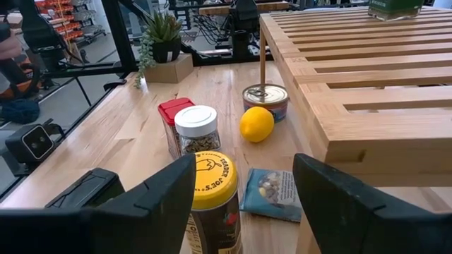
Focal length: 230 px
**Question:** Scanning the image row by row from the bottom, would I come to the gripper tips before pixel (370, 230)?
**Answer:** No.

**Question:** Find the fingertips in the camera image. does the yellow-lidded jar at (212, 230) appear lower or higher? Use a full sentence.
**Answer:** The yellow-lidded jar at (212, 230) is lower in the camera image.

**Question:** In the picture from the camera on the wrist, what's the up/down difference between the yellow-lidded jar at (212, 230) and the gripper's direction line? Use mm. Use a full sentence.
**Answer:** From the hand camera's perspective, the yellow-lidded jar at (212, 230) is offset from the gripper centerline by 75 mm down.

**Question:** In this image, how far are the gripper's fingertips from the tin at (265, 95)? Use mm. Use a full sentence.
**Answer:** The gap from the gripper tips to the tin at (265, 95) is around 320 mm.

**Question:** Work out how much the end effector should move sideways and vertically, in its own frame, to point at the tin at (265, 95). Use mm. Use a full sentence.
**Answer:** In the end effector's frame, pointing the fingers straight at the tin at (265, 95) calls for a shift of 63 mm to the right and 36 mm down.

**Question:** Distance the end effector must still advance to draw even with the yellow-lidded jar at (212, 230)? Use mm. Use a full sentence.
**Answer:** In the gripper's forward direction, the gap from the tips to the yellow-lidded jar at (212, 230) measures 35 mm.

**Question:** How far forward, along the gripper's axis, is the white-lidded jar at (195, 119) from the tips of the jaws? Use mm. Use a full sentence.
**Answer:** In the gripper's forward direction, the gap from the tips to the white-lidded jar at (195, 119) measures 126 mm.

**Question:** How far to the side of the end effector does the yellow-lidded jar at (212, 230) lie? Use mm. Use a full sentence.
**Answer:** Lining my fingers up with the yellow-lidded jar at (212, 230) takes a sideways move of 20 mm to the left.

